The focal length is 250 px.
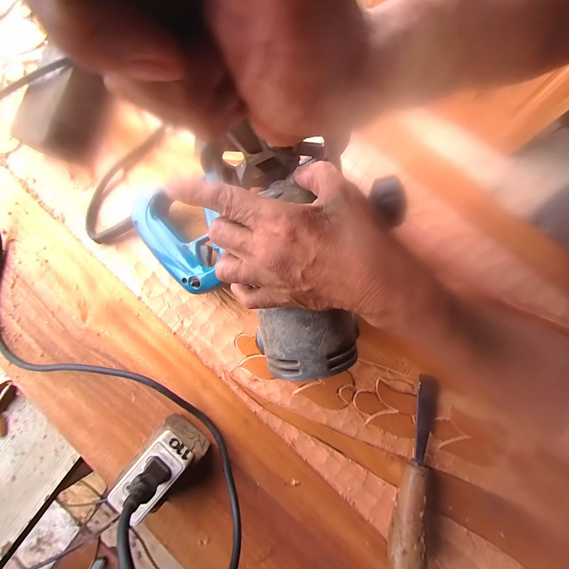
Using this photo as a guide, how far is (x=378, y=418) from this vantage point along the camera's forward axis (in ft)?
1.007

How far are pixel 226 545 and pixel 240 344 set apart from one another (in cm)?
22.8

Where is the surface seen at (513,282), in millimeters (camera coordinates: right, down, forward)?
(284, -3, 313)

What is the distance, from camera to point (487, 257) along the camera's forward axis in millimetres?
321

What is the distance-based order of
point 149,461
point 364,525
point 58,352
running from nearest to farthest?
point 149,461 < point 364,525 < point 58,352

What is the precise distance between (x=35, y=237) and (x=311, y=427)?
1.453 feet

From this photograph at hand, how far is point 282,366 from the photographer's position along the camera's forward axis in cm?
23.7

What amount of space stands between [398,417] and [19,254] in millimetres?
535

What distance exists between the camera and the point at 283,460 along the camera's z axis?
0.999 ft

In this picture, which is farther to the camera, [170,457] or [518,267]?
[518,267]

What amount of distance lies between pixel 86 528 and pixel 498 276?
5.907 ft

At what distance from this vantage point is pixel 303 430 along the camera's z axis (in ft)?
1.012

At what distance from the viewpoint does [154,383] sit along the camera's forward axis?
0.301 metres

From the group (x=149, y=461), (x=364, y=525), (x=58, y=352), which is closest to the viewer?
(x=149, y=461)

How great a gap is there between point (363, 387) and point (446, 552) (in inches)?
7.84

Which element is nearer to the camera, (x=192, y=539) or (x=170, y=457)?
(x=170, y=457)

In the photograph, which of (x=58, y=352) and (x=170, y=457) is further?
(x=58, y=352)

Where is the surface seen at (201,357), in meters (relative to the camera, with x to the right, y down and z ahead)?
(-0.107, 0.094, 0.324)

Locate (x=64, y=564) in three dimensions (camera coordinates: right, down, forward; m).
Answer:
(-1.010, 1.285, 1.158)

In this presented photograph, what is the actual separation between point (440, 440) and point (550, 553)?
153mm

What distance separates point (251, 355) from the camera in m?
0.320

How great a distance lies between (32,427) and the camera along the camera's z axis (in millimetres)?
337

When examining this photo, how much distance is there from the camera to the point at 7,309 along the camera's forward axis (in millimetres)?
333
